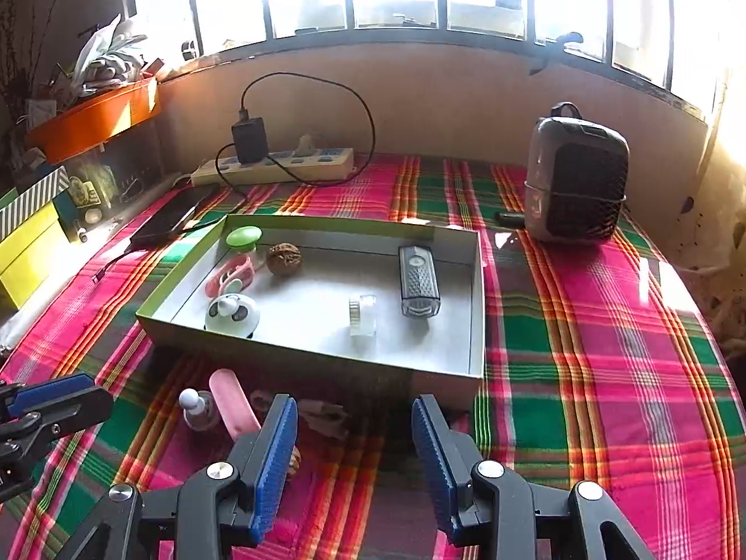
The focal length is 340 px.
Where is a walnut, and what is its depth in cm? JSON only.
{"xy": [283, 259], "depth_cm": 27.8}
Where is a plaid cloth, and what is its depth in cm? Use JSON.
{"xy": [609, 383], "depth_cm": 18.9}
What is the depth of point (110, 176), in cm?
44.5
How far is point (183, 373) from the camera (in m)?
0.226
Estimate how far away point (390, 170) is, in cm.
46.7
